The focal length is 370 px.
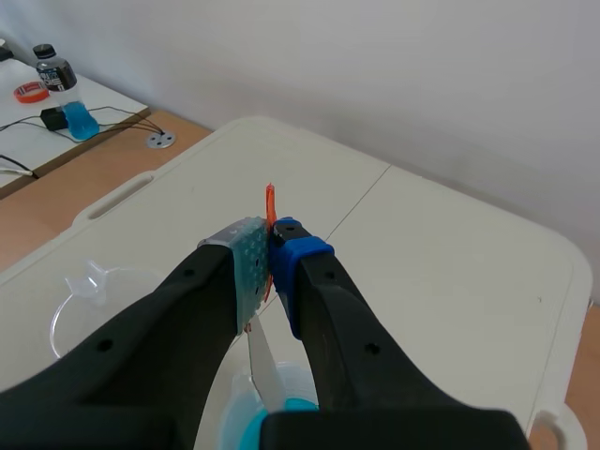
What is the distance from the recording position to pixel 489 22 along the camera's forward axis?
18.18 inches

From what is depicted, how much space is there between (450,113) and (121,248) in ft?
1.661

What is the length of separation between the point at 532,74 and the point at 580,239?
280 mm

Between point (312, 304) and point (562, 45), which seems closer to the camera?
point (312, 304)

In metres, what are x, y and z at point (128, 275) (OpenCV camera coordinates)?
(-0.199, 0.058, 0.410)

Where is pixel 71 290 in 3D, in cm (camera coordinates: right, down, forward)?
(-25.6, 7.3, 39.7)

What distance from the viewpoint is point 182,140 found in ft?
3.100

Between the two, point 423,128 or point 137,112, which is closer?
point 423,128

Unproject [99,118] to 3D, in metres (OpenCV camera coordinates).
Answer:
(-0.564, -0.286, 0.994)

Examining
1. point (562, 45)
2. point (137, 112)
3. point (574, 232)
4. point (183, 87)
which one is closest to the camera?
point (562, 45)

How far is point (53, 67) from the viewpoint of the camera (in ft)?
2.645

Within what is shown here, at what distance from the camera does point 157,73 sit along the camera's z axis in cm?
94.6

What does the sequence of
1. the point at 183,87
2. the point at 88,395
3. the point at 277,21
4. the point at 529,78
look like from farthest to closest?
the point at 183,87 → the point at 277,21 → the point at 529,78 → the point at 88,395

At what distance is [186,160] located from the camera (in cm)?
54.0

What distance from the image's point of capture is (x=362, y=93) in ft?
2.096

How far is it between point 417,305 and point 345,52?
436 millimetres

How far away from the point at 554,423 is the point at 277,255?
0.337m

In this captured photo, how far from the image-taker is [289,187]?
0.502 metres

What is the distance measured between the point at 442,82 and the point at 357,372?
57.4 centimetres

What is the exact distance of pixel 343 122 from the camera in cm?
70.5

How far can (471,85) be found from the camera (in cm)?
52.5

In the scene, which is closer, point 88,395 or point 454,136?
point 88,395

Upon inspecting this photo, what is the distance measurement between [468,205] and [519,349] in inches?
7.52
